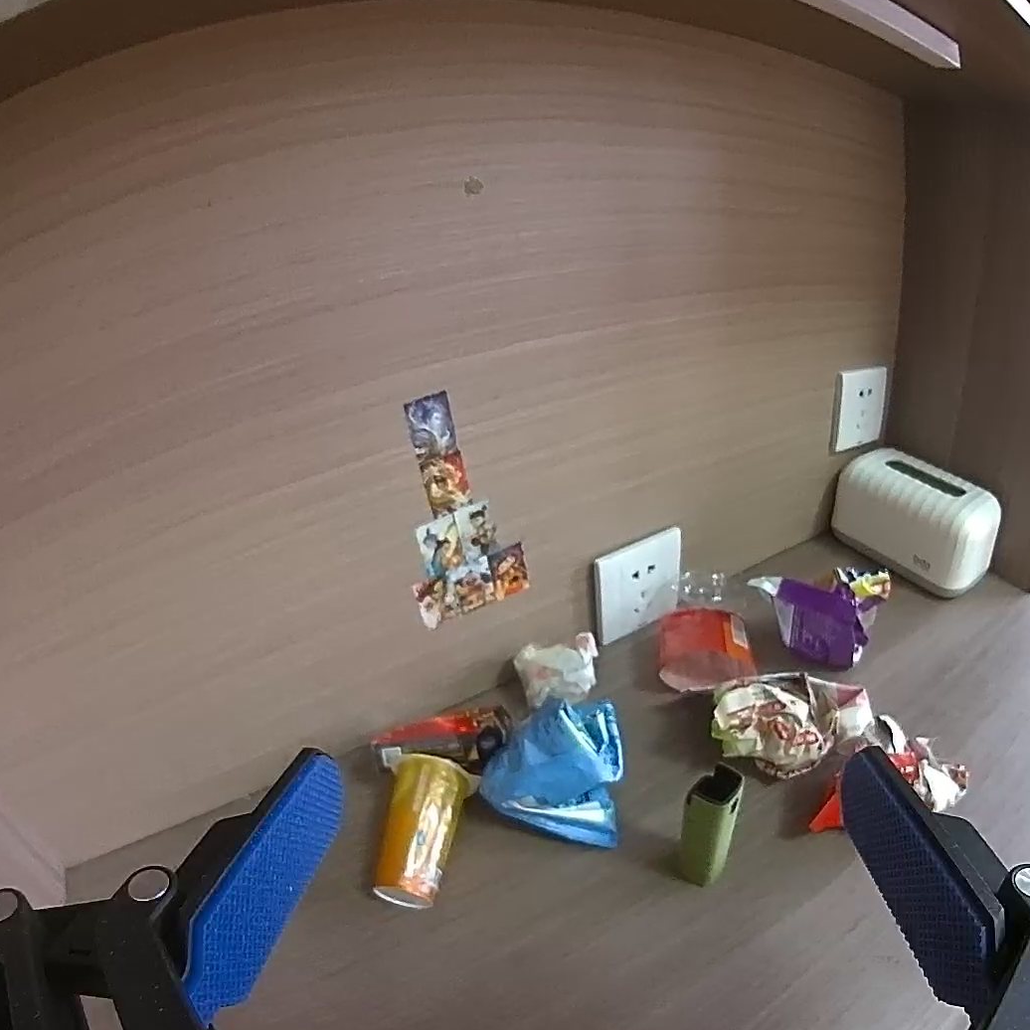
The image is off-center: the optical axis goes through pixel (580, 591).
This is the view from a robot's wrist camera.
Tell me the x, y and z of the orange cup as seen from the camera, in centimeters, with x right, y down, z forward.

(-9.7, 12.4, 35.2)

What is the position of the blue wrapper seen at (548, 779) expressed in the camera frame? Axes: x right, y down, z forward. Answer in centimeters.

(-2.1, 11.1, 34.8)

